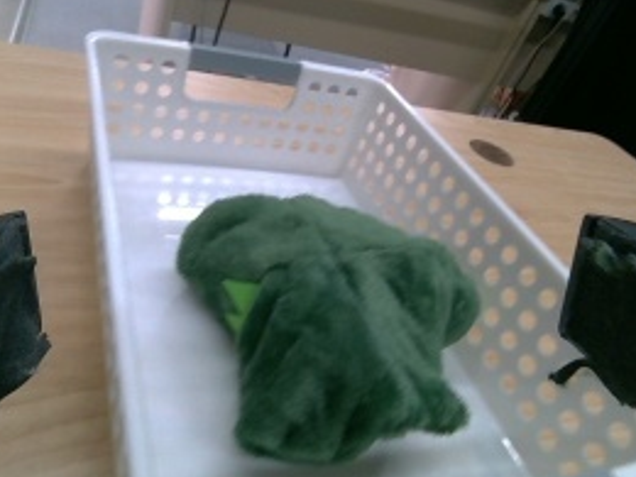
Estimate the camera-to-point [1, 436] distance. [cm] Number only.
18.9
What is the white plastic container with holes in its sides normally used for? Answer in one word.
Storage
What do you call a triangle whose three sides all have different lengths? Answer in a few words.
A scalene triangle
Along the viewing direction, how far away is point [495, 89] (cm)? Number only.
197.4
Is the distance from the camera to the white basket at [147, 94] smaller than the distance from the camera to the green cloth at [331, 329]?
no
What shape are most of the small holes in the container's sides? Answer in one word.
Round
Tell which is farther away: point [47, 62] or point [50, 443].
point [47, 62]
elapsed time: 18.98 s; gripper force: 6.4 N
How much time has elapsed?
18.98 s
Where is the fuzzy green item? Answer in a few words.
Inside the white basket
